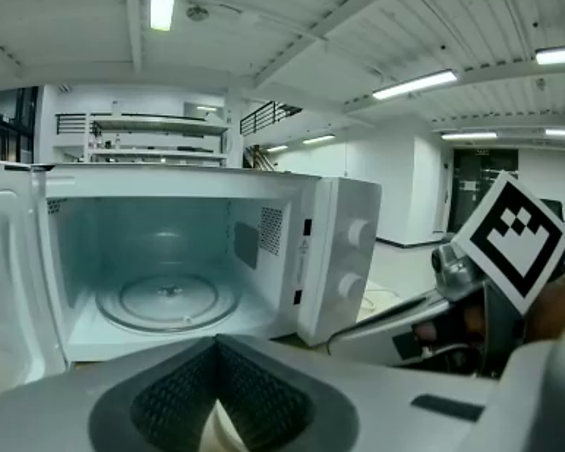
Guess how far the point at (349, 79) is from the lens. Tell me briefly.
Maybe 3.474 m.
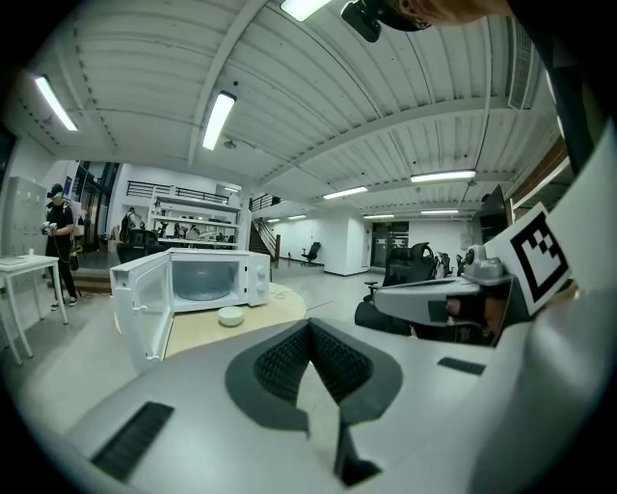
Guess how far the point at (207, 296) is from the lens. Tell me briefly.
Maybe 0.577 m.
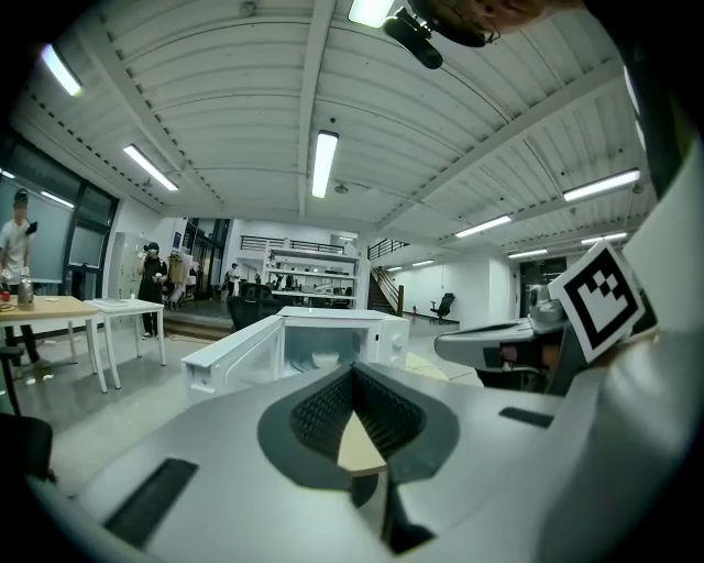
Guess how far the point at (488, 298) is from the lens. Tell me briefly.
Maybe 4.058 m.
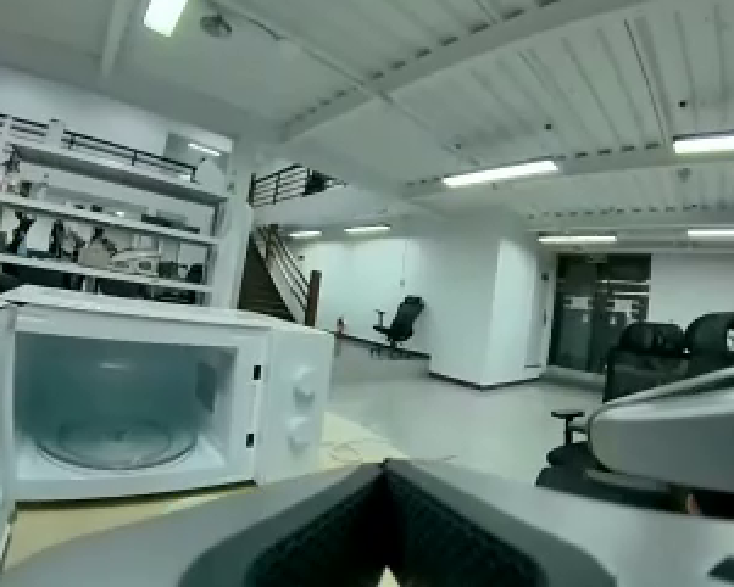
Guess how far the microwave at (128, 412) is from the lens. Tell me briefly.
Maybe 0.593 m.
